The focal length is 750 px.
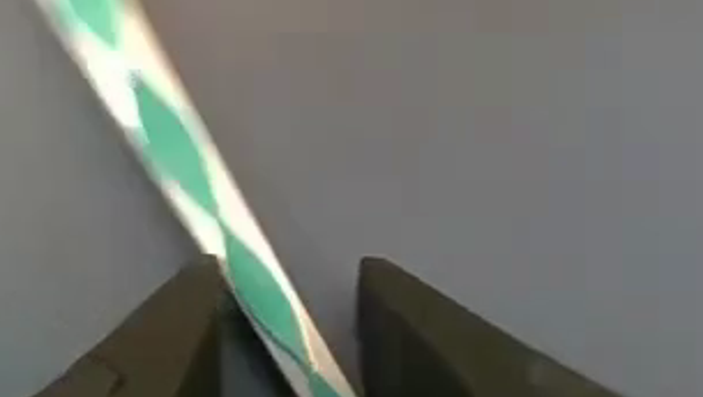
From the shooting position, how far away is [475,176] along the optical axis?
11.8 cm

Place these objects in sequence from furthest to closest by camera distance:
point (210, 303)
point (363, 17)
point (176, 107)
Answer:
point (363, 17) → point (176, 107) → point (210, 303)

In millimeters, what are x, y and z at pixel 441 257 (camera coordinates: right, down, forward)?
(12, 8, 110)

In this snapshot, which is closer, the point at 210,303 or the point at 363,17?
the point at 210,303

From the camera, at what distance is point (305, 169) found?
4.50 inches

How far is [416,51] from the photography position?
132mm

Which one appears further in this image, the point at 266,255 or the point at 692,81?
the point at 692,81

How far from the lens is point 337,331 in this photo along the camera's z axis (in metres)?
0.10

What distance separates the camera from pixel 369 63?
0.13 m

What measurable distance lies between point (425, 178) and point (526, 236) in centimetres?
1.7

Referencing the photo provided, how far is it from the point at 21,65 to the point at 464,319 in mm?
82

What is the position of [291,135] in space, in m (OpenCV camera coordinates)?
(-0.010, -0.010, 0.118)

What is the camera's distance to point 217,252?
10.2 cm

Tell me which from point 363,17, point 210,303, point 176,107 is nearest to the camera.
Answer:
point 210,303

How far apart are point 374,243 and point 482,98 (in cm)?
3.5

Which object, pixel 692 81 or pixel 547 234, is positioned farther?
pixel 692 81

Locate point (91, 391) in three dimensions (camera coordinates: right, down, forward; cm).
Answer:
(-2.3, 1.7, 6.4)

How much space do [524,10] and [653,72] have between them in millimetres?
24

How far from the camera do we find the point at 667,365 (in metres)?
0.11

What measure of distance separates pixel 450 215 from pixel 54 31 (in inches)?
2.88

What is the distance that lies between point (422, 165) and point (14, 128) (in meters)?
0.06

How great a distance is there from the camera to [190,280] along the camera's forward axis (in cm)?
9.4

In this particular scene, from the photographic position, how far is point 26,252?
99mm
